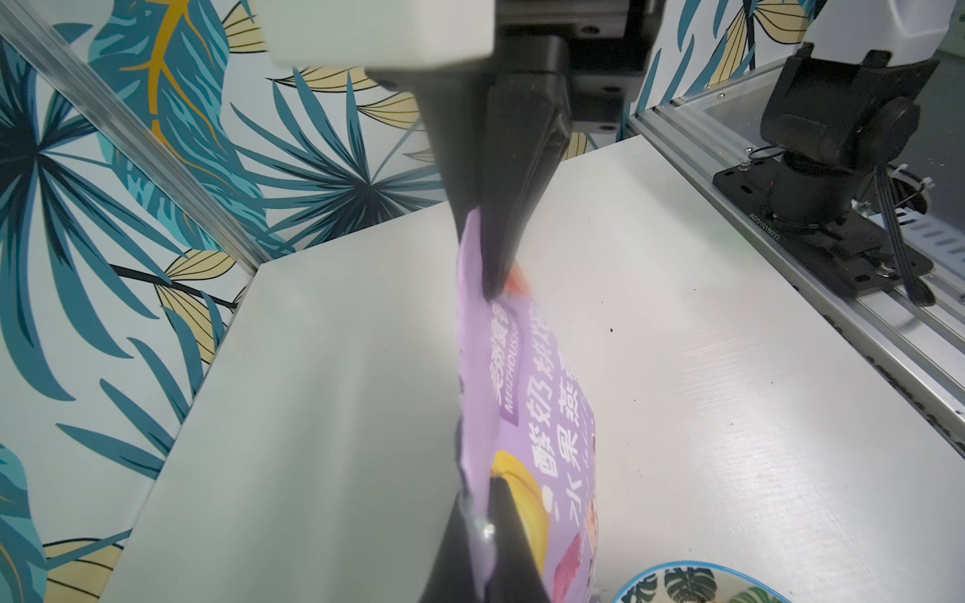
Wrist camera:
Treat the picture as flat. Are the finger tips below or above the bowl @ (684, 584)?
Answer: Above.
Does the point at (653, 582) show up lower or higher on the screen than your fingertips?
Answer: Lower.
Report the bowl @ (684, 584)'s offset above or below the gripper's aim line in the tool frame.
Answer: 0.127 metres down.
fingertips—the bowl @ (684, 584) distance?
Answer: Around 0.172 metres.
